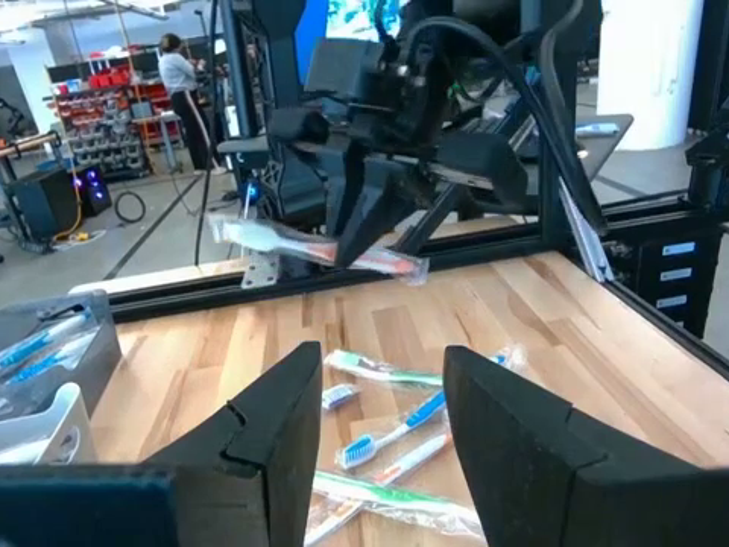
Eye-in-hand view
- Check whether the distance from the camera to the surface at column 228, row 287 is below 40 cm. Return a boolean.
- False
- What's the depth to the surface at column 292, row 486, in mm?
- About 73 mm from the camera.
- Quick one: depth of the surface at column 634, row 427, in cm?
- I'd say 38.6 cm.
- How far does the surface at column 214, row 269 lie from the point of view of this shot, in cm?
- Estimated at 79.4 cm.
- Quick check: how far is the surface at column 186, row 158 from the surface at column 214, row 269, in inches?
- ~183.8 in
